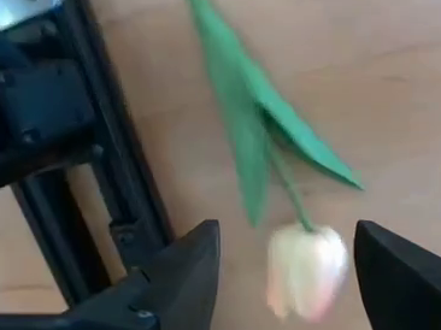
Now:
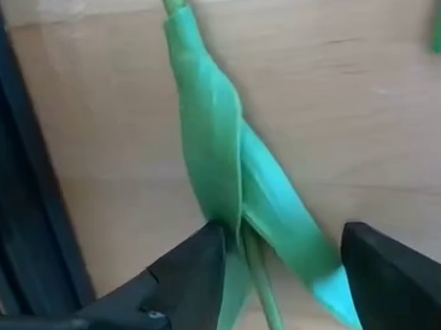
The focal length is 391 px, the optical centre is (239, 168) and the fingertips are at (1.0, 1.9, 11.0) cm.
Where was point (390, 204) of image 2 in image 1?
[332, 78]
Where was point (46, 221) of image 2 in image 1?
[132, 155]
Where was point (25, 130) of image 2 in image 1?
[112, 87]
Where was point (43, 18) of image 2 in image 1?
[116, 16]
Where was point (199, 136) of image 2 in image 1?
[217, 62]
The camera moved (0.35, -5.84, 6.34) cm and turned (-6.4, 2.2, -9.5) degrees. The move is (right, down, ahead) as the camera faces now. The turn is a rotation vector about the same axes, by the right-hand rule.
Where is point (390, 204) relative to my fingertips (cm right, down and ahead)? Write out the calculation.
Same point in image 1: (332, 78)
Lens distortion: small
With the camera's turn undone = (332, 78) rotated by (6.4, -2.2, 9.5) degrees = (336, 48)
Disparity in y = 48 - 204 = -156 px
Pixels from centre = 48 - 168 = -120 px
Depth = (focal length * move down - pixels from centre * move ahead) / disparity = (391 * (-5.84) - (-120) * 6.34) / (-156) = (-2283.44 - (-760.8)) / (-156) = -1522.64 / (-156) = 9.8 cm
Right of the camera = (x - centre x) * depth / focal length = (390 - 239) * 9.8 / 391 = 3.8 cm
Down from the camera = (y - centre y) * depth / focal length = (204 - 168) * 9.8 / 391 = 0.9 cm
From the fingertips = (right, down, depth) - fingertips = (3.8, 0.9, 9.8) - (1.0, 1.9, 11.0) = (2.8, -1.0, -1.2) cm
Between the fingers? maybe
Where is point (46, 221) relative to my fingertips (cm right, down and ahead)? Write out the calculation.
Same point in image 1: (132, 155)
Lens distortion: small
With the camera's turn undone = (132, 155) rotated by (6.4, -2.2, 9.5) degrees = (122, 91)
Disparity in y = 91 - 221 = -130 px
Pixels from centre = 91 - 168 = -77 px
Depth = (focal length * move down - pixels from centre * move ahead) / disparity = (391 * (-5.84) - (-77) * 6.34) / (-130) = (-2283.44 - (-488.18)) / (-130) = -1795.26 / (-130) = 13.8 cm
Right of the camera = (x - centre x) * depth / focal length = (46 - 239) * 13.8 / 391 = -6.8 cm
Down from the camera = (y - centre y) * depth / focal length = (221 - 168) * 13.8 / 391 = 1.9 cm
From the fingertips = (right, down, depth) - fingertips = (-6.8, 1.9, 13.8) - (1.0, 1.9, 11.0) = (-7.8, 0.0, 2.8) cm
Between the fingers? no
